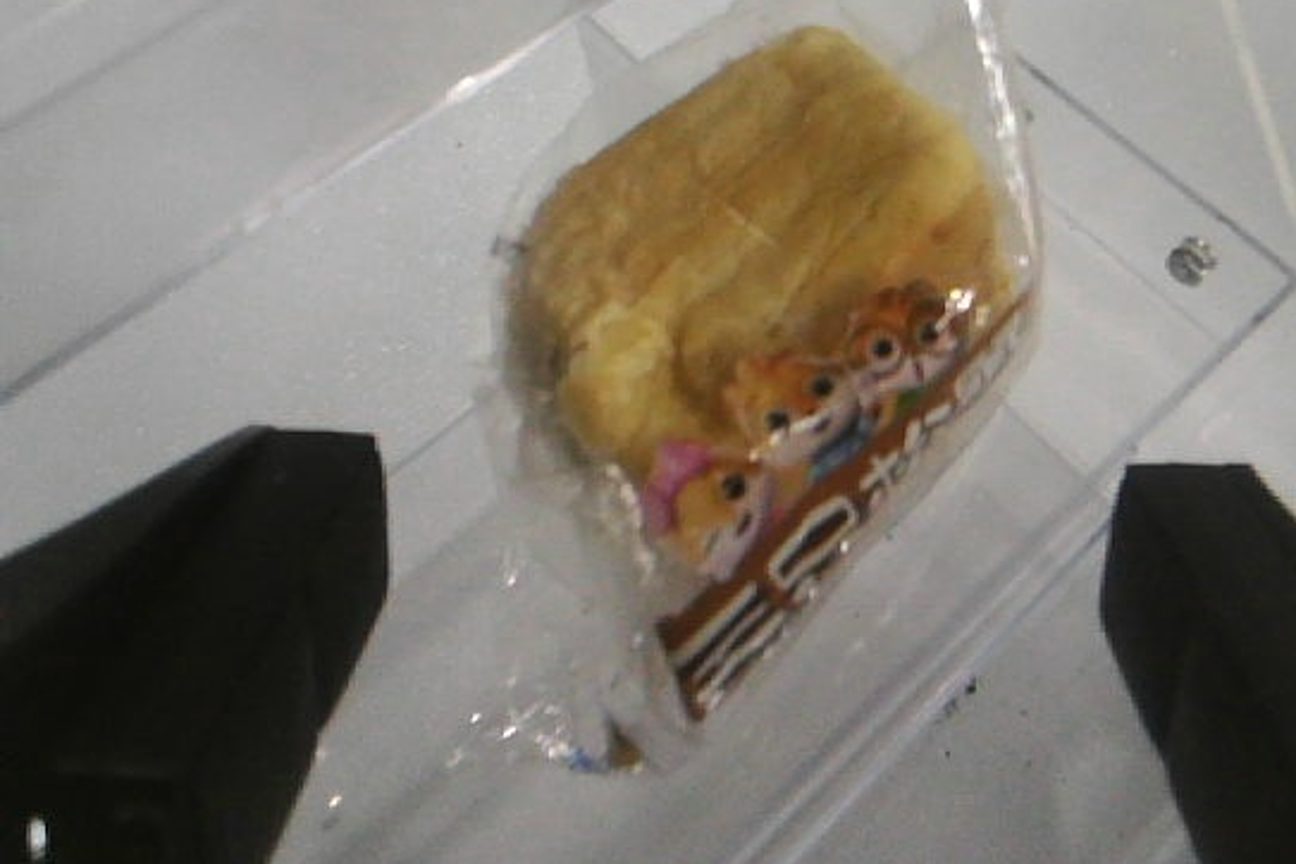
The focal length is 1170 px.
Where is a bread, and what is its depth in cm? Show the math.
Position in the image: (729, 235)
Edge pixels: (548, 365), (960, 130)
Apparent size = sqrt((960 - 548)^2 + (365 - 130)^2) = 474 px
Physical size ≈ 6.1 cm
Distance = focal length * physical size / apparent size = 1170 * 6.1 / 474 = 15.1 cm
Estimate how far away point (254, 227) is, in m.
0.36
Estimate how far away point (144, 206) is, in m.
0.36
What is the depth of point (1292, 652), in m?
0.08
